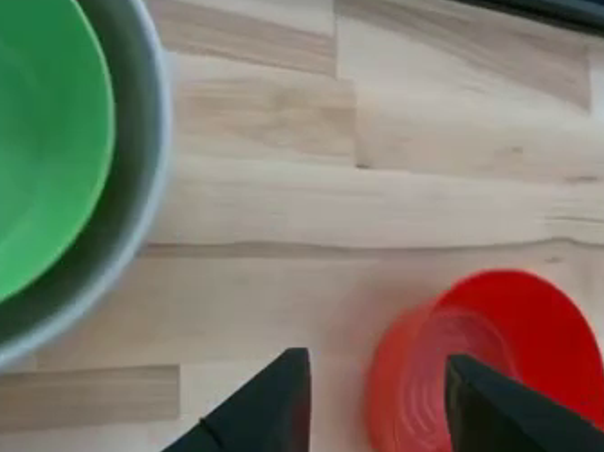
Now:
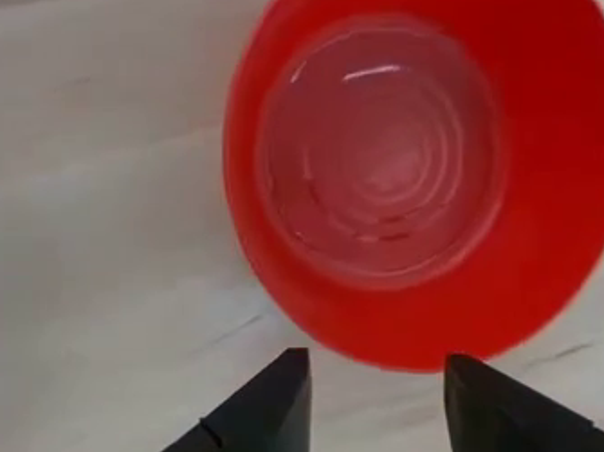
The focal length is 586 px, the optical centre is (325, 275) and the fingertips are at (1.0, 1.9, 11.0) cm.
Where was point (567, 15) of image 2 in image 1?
[569, 328]
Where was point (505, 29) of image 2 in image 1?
[531, 329]
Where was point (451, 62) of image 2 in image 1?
[493, 340]
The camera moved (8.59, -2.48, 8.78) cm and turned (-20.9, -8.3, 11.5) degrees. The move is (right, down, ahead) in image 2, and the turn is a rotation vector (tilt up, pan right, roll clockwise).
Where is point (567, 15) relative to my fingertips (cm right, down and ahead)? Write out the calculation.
Same point in image 1: (569, 328)
Lens distortion: small
Without the rotation = (569, 328) rotated by (20.9, 8.3, -11.5) degrees = (676, 39)
Shift in x = 676 − 567 = 109 px
Pixels from centre = 676 − 325 = 351 px
Depth = (focal length × move right − pixels from centre × move ahead) / shift = (586 × 8.59 − 351 × 8.78) / 109 = (5033.74 − 3081.78) / 109 = 1951.96 / 109 = 17.9 cm
Right of the camera = (x − centre x) × depth / focal length = (567 − 325) × 17.9 / 586 = 7.4 cm
Down from the camera = (y − centre y) × depth / focal length = (15 − 275) × 17.9 / 586 = -7.9 cm
Offset = (right, down, depth) − fingertips = (7.4, -7.9, 17.9) − (1.0, 1.9, 11.0) = (6.4, -9.8, 6.9) cm
Between the fingers? no
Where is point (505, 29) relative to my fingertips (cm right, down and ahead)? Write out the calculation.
Same point in image 1: (531, 329)
Lens distortion: small
Without the rotation = (531, 329) rotated by (20.9, 8.3, -11.5) degrees = (630, 51)
Shift in x = 630 − 505 = 125 px
Pixels from centre = 630 − 325 = 305 px
Depth = (focal length × move right − pixels from centre × move ahead) / shift = (586 × 8.59 − 305 × 8.78) / 125 = (5033.74 − 2677.9) / 125 = 2355.84 / 125 = 18.8 cm
Right of the camera = (x − centre x) × depth / focal length = (505 − 325) × 18.8 / 586 = 5.8 cm
Down from the camera = (y − centre y) × depth / focal length = (29 − 275) × 18.8 / 586 = -7.9 cm
Offset = (right, down, depth) − fingertips = (5.8, -7.9, 18.8) − (1.0, 1.9, 11.0) = (4.8, -9.8, 7.8) cm
Between the fingers? no
